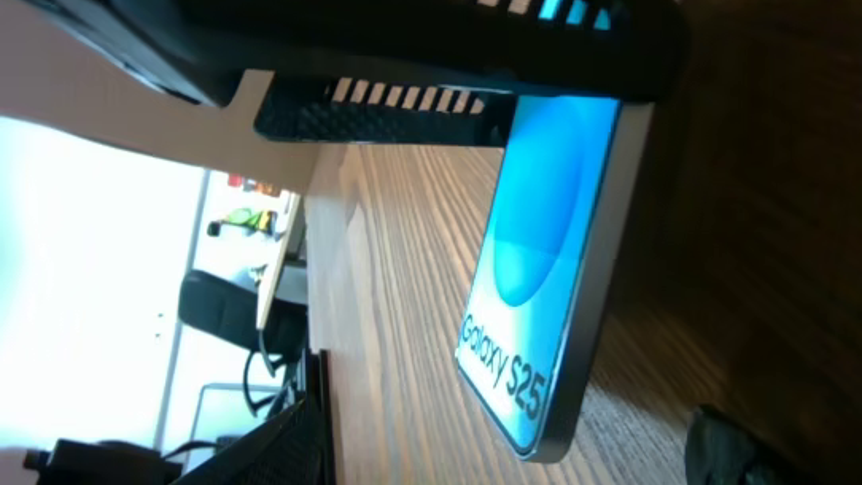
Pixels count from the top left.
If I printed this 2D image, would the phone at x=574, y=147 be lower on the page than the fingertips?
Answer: Nope
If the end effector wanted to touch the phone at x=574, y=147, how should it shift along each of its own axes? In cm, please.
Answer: 1.5 cm right, then 4.4 cm up, then 3.3 cm forward
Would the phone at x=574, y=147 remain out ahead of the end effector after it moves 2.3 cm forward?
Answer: Yep
